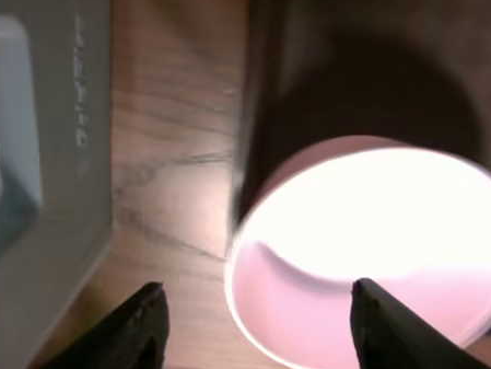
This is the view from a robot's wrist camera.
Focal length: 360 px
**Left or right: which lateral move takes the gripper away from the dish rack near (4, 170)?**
Right.

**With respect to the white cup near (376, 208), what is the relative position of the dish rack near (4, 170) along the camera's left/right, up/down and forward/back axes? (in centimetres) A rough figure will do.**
14 centimetres left, 2 centimetres up, 7 centimetres back.

